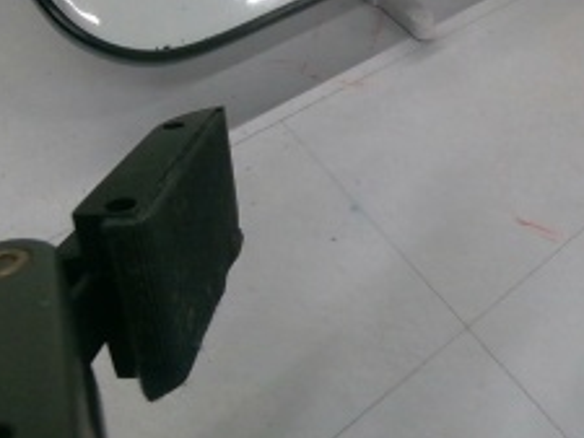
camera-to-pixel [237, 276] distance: 166 millimetres
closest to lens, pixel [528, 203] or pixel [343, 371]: Pixel [343, 371]
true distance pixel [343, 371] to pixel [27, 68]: 153 millimetres
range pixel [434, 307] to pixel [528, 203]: 50 millimetres
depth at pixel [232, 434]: 144 millimetres
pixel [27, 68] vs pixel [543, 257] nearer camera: Pixel [543, 257]
